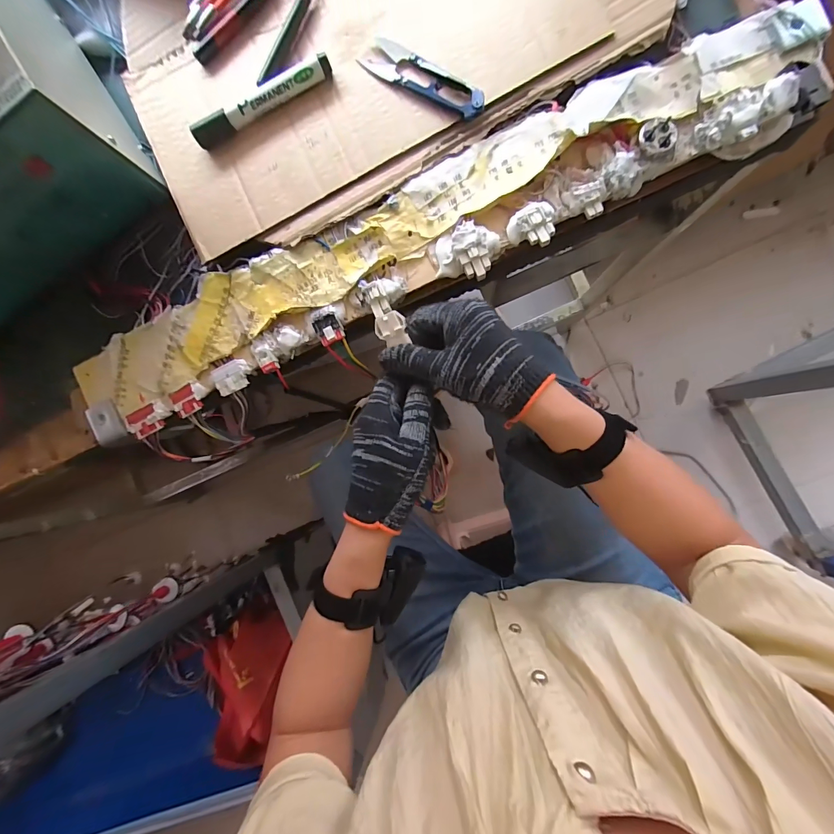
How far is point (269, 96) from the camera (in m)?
0.328
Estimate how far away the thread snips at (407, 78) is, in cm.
32.1
